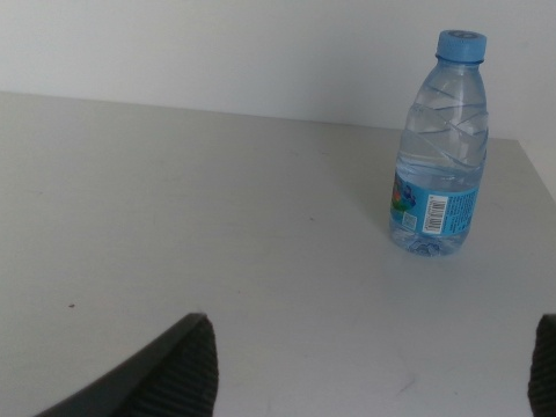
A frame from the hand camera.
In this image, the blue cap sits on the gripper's right.
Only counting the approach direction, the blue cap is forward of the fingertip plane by 0.260 metres.
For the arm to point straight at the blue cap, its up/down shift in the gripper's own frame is 0.052 metres up.
